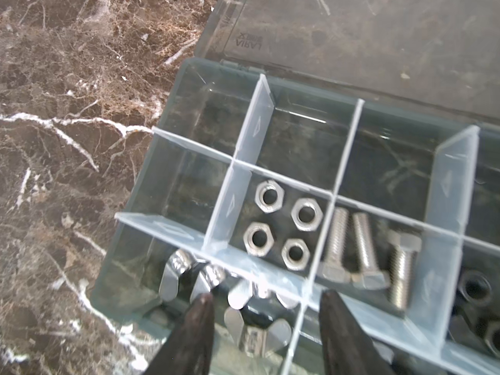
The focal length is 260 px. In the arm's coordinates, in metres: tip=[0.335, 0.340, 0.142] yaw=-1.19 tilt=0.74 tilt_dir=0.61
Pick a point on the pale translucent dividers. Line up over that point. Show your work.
Pale translucent dividers: pixel (451, 185)
Going straight down, the gripper lands at: (296, 263)
Error right in the image: about 0.107 m
Error up in the image: about 0.050 m
Image right, in the arm's axes = (cos(yaw), sin(yaw)) = (cos(-1.19), sin(-1.19)) = (0.372, -0.928)
Image up, in the arm's axes = (-sin(yaw), cos(yaw)) = (0.928, 0.372)
Move = error right * image right + error up * image up = 0.107 * (0.372, -0.928) + 0.050 * (0.928, 0.372) = (0.086, -0.081) m
Goal = tip + move = (0.335, 0.340) + (0.086, -0.081) = (0.421, 0.259) m
Distance to move = sqrt(0.086^2 + (-0.081)^2) = 0.118 m
Already lined up (within 0.02 m)? 0.118 >= 0.02, so no
